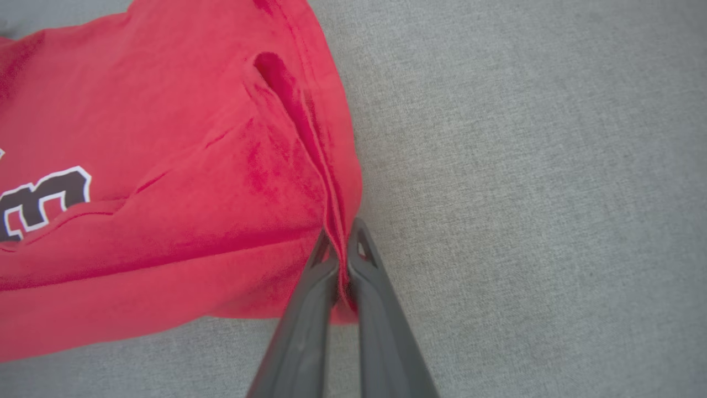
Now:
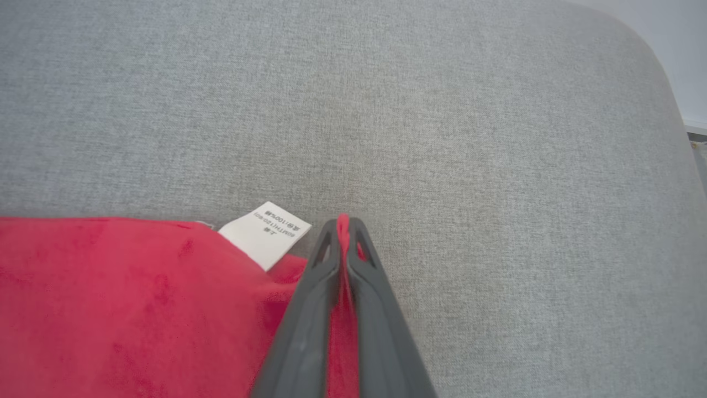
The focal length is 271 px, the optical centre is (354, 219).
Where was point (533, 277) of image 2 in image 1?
[477, 17]
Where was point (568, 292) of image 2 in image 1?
[517, 21]
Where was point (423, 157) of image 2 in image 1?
out of view
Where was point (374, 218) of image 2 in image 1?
[321, 15]
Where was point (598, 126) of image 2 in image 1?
out of view
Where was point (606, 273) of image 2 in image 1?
[556, 0]
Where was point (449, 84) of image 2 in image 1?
out of view
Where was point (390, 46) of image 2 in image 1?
out of view
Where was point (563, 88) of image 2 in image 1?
out of view
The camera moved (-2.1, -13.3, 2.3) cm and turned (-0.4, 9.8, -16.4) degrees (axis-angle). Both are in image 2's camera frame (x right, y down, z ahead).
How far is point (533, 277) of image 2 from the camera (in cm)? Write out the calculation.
In image 1: (477, 17)
Lens distortion: small
Corrected for the turn = (477, 17) rotated by (0.4, -9.8, 16.4) degrees = (473, 63)
Shift in y = 63 - 277 = -214 px
Pixels from centre = 63 - 219 = -156 px
Depth = (focal length * move down - pixels from centre * move ahead) / shift = (271 * (-13.3) - (-156) * 2.3) / (-214) = (-3604.3 - (-358.8)) / (-214) = -3245.5 / (-214) = 15.2 cm
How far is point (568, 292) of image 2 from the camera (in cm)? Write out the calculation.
In image 1: (517, 21)
Lens distortion: too large to triangulate
Depth ~ 15.0 cm
